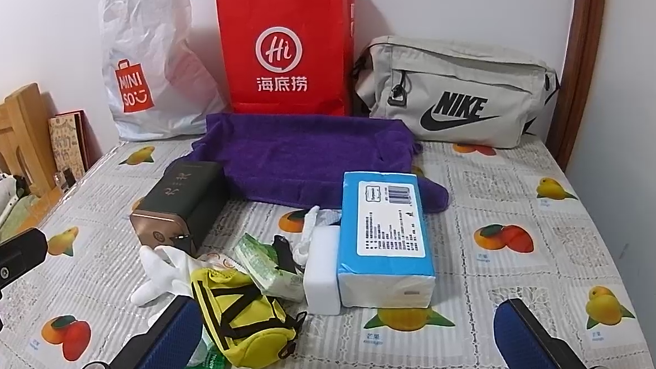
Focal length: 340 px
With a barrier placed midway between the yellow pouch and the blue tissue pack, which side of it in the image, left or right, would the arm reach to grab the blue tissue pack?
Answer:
right
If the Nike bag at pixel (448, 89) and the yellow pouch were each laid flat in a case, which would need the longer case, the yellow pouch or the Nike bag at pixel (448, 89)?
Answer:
the Nike bag
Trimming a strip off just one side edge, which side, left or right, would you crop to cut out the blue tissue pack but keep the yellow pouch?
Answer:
right
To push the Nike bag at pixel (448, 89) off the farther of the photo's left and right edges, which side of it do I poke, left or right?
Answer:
right
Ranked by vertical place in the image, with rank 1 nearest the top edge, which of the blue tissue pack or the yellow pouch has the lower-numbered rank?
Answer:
the blue tissue pack
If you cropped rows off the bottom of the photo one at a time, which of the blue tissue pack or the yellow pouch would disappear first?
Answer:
the yellow pouch
